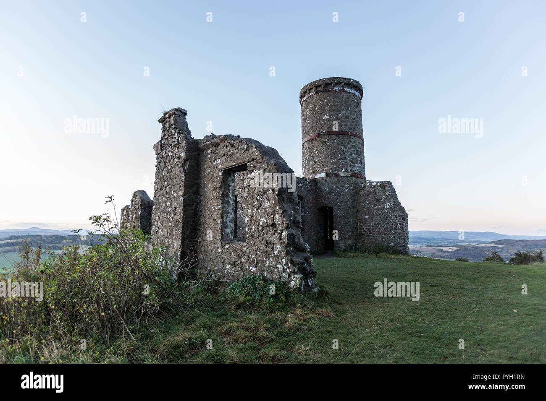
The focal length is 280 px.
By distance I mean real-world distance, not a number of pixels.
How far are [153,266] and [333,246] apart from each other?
1257 centimetres

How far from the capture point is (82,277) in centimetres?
439

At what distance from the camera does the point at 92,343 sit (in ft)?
11.8

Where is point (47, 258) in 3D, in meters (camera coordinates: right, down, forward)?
(-4.03, 1.04, 5.06)

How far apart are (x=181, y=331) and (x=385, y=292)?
4.64m

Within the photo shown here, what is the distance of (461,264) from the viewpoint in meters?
11.3

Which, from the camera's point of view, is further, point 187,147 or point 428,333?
point 187,147

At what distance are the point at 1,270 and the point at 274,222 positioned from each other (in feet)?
15.1

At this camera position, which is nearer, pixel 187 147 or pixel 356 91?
pixel 187 147

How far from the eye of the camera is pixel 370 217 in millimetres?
15078

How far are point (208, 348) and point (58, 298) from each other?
2.46 metres

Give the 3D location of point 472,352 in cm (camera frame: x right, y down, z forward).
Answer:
(236, 180, 335)

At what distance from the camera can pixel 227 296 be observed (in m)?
5.88

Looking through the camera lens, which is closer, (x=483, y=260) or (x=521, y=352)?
(x=521, y=352)

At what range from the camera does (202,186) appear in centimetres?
801

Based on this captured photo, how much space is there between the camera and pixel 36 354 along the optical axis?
331 cm

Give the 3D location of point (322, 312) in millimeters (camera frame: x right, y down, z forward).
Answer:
(869, 1979, 4992)

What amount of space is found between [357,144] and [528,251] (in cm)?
944

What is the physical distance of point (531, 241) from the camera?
14.4 metres

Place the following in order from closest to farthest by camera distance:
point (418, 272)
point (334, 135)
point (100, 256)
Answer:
point (100, 256), point (418, 272), point (334, 135)

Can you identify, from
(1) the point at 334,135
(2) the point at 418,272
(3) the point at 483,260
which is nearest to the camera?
(2) the point at 418,272

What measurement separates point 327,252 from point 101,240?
41.3 ft

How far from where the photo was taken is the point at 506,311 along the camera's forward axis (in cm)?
481
